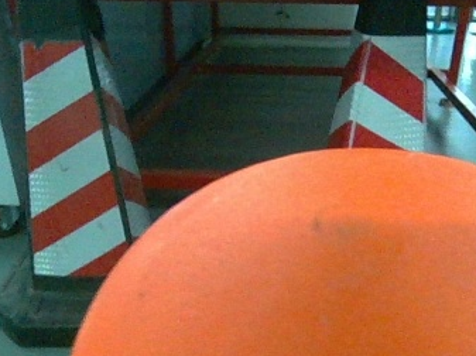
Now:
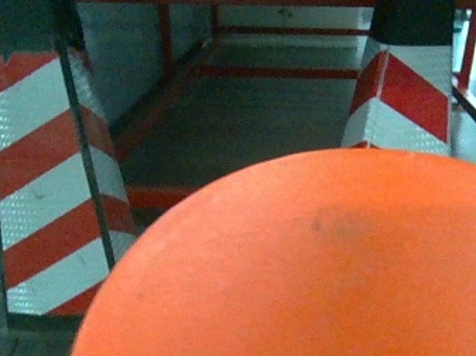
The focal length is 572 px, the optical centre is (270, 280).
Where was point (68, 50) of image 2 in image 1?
[92, 39]
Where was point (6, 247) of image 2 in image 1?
[34, 215]
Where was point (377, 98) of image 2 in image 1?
[361, 82]
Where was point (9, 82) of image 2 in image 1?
[40, 67]
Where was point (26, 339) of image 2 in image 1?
[50, 298]
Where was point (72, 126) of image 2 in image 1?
[94, 107]
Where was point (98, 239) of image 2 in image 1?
[115, 208]
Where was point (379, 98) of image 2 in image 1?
[362, 82]
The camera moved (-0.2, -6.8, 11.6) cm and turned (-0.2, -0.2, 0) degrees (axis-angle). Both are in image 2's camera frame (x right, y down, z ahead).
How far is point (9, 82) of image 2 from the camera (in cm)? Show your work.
Same point in image 1: (40, 67)
Lens distortion: small
Without the rotation = (40, 67) rotated by (0.2, 0.2, 0) degrees = (42, 65)
Disparity in x = 42 - 9 = 33 px
Pixels from centre = 42 - 270 = -228 px
Depth = (focal length * move right - pixels from centre * move ahead) / disparity = (572 * (-0.2) - (-228) * 11.6) / 33 = (-114.4 - (-2644.8)) / 33 = 2530.4 / 33 = 76.7 cm
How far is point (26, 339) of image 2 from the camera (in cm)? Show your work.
Same point in image 1: (50, 298)
Lens distortion: small
Without the rotation = (50, 298) rotated by (0.2, 0.2, 0) degrees = (52, 296)
Disparity in y = 296 - 339 = -43 px
Pixels from centre = 296 - 280 = 16 px
Depth = (focal length * move down - pixels from centre * move ahead) / disparity = (572 * (-6.8) - 16 * 11.6) / (-43) = (-3889.6 - 185.6) / (-43) = -4075.2 / (-43) = 94.8 cm
